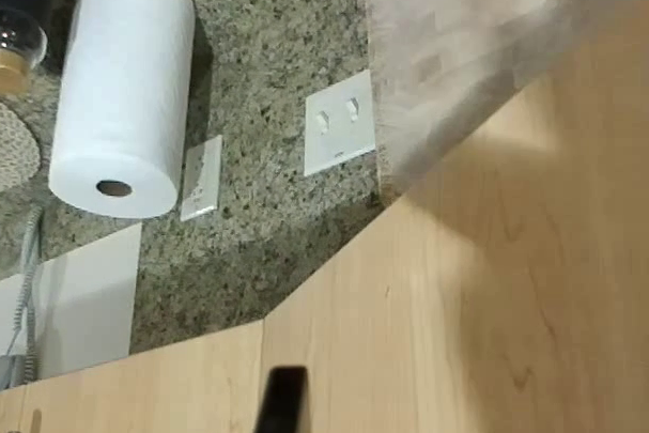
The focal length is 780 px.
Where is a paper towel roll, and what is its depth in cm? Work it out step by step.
Pixel: (125, 73)
Opposite edges: (62, 81), (186, 97)
Size in the image = √((186 - 62)² + (97 - 81)²) = 125 px
Actual size ≈ 14.6 cm
Depth = focal length × actual size / size in the image = 780 × 14.6 / 125 = 91.1 cm
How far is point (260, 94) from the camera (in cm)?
107.2
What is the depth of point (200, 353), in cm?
53.7
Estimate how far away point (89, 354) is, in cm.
115.5
